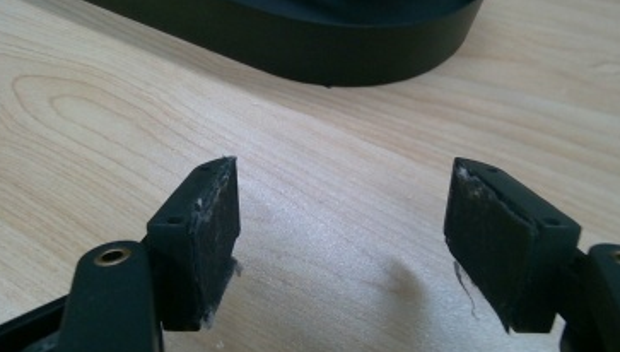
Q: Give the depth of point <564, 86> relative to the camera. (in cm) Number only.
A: 17.1
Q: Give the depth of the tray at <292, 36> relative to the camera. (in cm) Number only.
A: 14.2
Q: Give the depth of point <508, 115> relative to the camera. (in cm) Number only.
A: 15.8
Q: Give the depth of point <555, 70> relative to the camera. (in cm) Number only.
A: 17.7
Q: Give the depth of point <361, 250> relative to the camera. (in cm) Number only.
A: 11.9
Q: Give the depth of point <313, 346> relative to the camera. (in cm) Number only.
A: 10.2
